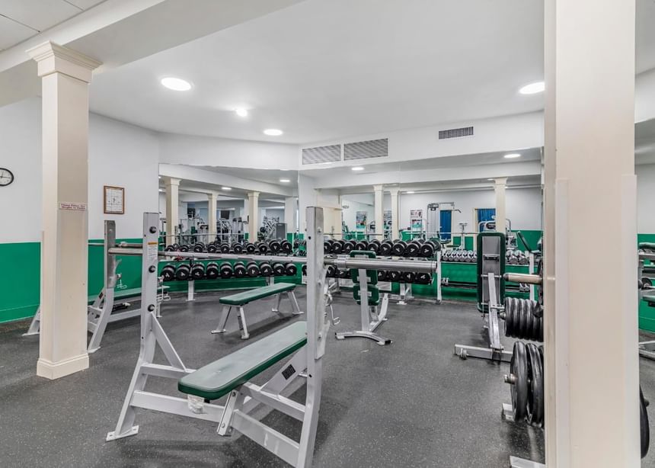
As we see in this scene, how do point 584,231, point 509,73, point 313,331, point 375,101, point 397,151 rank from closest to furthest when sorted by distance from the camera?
1. point 584,231
2. point 313,331
3. point 509,73
4. point 375,101
5. point 397,151

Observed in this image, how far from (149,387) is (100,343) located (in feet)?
4.03

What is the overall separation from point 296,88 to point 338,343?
8.48 ft

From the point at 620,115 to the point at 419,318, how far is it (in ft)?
10.5

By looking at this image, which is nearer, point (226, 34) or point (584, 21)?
point (584, 21)

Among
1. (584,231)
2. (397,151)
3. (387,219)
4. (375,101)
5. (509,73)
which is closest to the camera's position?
(584,231)

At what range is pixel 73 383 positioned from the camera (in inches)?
78.3

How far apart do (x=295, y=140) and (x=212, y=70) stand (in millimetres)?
2184

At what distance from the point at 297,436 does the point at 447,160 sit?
4008mm

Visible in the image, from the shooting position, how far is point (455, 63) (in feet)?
8.41

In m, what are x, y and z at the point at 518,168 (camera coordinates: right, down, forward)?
(2.78, -0.95, 4.27)

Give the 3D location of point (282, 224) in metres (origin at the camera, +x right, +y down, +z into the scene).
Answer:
(-0.89, -0.19, 5.84)

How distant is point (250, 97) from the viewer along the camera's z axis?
3.27 m

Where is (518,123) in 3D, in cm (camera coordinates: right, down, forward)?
(241, -140, 372)

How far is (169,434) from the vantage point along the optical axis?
1485 millimetres

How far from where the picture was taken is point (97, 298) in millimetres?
3125

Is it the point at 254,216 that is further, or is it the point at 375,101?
the point at 254,216

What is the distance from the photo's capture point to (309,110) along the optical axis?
3.59 meters

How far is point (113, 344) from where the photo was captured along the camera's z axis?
107 inches

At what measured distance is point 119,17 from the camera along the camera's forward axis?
5.81ft

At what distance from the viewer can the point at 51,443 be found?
141 centimetres

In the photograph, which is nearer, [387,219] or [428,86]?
[428,86]

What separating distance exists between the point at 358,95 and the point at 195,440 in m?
3.22
